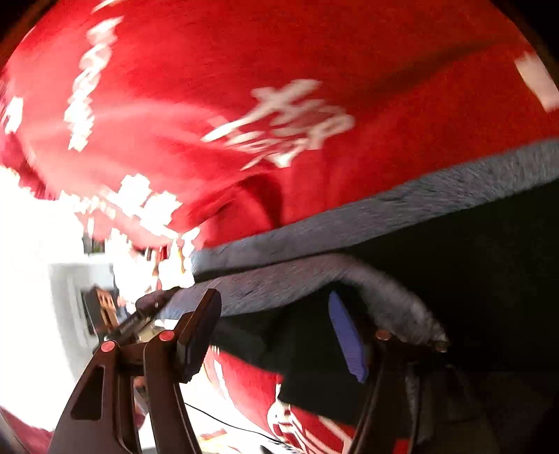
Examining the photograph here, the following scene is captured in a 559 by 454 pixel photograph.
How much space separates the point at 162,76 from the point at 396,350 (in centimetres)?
23.0

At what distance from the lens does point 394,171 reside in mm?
144

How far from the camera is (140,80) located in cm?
12.2

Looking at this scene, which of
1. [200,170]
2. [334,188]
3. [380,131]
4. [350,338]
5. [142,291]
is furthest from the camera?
[142,291]

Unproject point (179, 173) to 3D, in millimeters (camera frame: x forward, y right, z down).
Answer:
(287, -142, -93)

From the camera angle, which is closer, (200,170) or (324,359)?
(324,359)

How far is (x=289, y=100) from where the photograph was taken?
155 mm

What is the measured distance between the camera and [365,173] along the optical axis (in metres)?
0.169

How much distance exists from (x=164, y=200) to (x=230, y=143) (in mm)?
197

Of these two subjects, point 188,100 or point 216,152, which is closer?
point 188,100

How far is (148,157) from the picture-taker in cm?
25.4

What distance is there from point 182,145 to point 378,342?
278 mm

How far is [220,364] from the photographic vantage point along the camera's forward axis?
1.191ft

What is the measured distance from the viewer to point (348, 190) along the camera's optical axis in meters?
0.186

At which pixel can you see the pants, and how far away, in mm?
[349, 217], 173 mm

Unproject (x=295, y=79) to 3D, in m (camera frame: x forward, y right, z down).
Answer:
(0.131, 0.014, -0.118)

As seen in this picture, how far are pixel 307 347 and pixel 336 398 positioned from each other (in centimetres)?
6.0

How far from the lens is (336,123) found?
19.4cm
